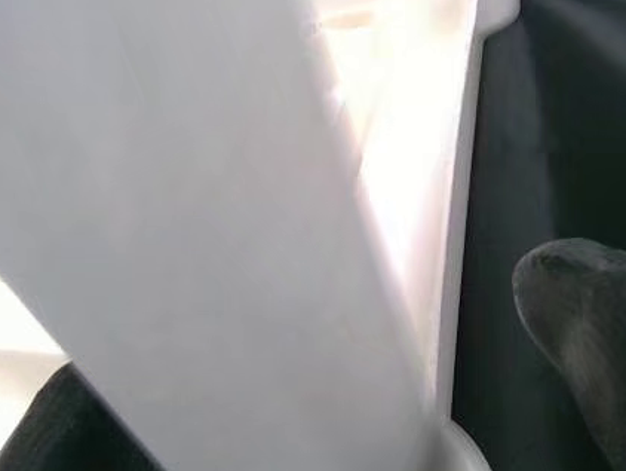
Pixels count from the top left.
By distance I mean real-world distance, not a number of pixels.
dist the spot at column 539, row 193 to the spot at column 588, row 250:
17.6 cm.
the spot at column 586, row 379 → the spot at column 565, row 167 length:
21.7 cm.
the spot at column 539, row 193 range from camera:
25.9 cm.
